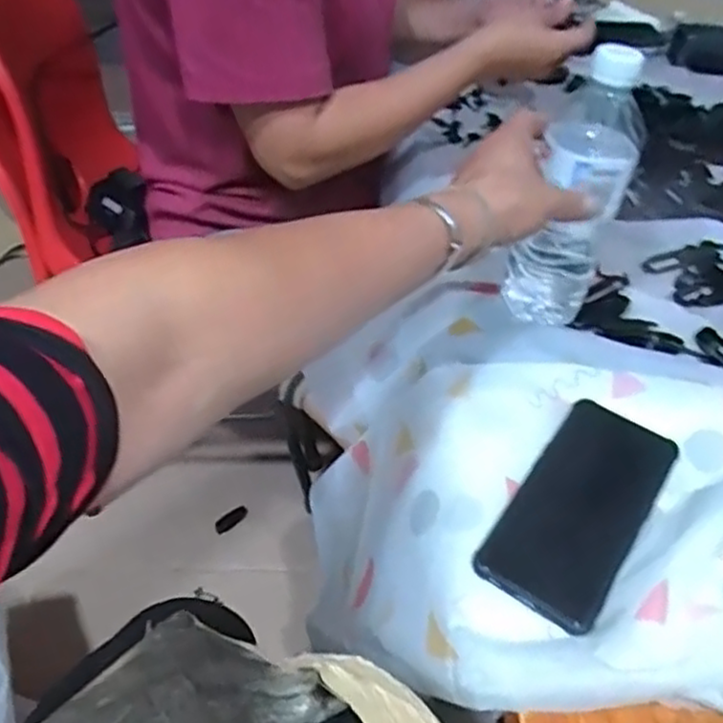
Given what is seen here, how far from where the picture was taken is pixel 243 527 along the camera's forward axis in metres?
1.11

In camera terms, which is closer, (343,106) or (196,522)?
(343,106)

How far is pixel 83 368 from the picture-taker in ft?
0.84

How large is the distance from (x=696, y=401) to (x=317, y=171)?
386 millimetres

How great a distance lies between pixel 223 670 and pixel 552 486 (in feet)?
0.75

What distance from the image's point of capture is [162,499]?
43.84 inches

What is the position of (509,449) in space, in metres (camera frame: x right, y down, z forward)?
(0.100, 0.060, 0.489)

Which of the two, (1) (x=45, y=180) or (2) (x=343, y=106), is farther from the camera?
(1) (x=45, y=180)

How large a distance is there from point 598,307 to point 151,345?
16.52 inches

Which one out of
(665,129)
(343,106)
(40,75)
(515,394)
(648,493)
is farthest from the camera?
(40,75)

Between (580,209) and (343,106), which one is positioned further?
(343,106)

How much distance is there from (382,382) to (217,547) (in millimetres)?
588

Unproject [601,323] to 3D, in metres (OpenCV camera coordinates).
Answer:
(0.198, -0.031, 0.598)

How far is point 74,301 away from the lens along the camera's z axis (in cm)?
28.2

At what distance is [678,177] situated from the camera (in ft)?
2.44

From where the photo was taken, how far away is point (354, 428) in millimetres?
632

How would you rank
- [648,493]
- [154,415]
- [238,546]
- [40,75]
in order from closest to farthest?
[154,415] < [648,493] < [40,75] < [238,546]

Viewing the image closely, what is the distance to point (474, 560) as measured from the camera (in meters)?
0.44

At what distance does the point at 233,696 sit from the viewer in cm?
40.3

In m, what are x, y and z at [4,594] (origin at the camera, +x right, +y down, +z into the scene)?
(-0.498, 0.325, 1.006)

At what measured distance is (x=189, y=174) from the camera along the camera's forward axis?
75.2cm

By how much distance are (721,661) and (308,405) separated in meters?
0.46

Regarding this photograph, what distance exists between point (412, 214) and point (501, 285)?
228 mm
